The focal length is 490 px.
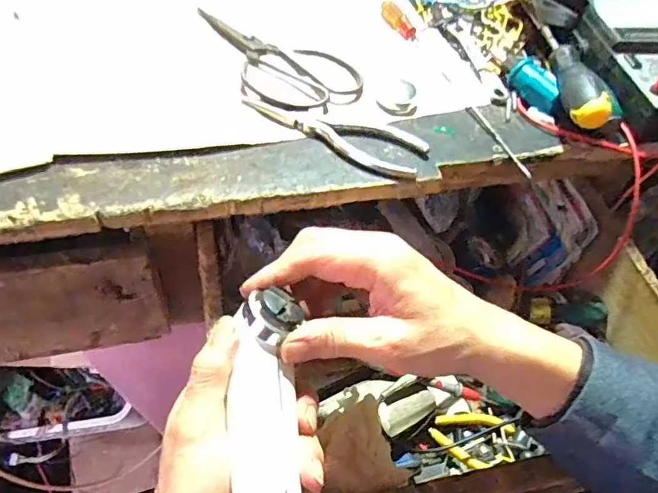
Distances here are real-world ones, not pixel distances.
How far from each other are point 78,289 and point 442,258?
34.8cm

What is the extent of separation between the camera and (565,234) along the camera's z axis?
0.50 metres

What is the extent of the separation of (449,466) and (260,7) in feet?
1.53

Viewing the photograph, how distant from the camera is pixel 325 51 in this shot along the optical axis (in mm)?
466

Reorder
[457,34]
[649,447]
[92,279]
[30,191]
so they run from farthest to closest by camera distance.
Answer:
[457,34], [92,279], [30,191], [649,447]

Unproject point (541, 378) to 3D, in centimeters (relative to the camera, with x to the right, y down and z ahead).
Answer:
(12.4, 7.7, 28.8)

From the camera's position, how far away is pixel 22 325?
0.42 m

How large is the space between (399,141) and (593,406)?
0.23m

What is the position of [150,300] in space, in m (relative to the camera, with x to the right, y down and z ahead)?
(-0.163, 0.050, 0.441)

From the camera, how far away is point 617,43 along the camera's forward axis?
17.02 inches

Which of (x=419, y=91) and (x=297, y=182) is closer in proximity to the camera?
(x=297, y=182)

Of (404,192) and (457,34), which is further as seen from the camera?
(457,34)

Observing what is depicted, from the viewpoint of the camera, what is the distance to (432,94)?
43.7cm

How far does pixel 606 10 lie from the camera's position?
532 mm

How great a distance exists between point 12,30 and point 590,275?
59.4cm

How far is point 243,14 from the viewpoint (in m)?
0.49

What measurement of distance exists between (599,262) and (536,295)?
2.65 inches

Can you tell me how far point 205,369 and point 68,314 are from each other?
9.13 inches

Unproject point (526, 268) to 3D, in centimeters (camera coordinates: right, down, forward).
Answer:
(21.5, 2.5, 54.2)

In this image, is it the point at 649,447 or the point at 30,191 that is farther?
the point at 30,191

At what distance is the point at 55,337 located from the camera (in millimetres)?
446

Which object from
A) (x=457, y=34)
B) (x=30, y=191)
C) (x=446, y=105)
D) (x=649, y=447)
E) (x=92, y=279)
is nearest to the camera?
(x=649, y=447)

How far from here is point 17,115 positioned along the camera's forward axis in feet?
1.21
